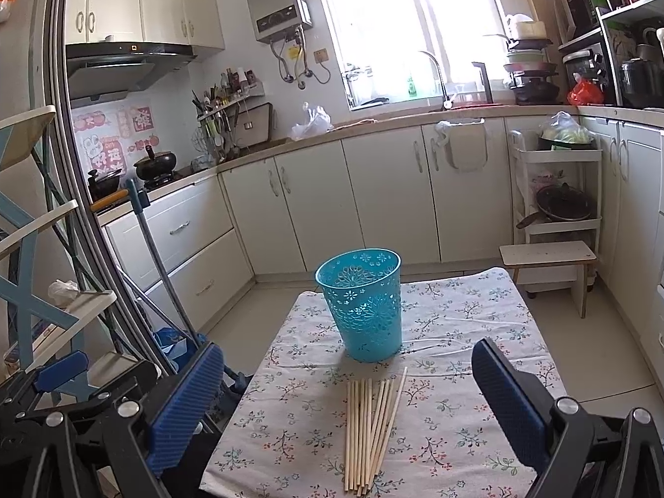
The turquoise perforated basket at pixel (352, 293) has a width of 112 mm.
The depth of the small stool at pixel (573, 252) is 923 mm.
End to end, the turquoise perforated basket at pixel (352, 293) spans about 194 mm.
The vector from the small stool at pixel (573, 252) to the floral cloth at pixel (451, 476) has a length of 1016 mm.
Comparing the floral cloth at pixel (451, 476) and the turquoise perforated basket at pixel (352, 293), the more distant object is the turquoise perforated basket.
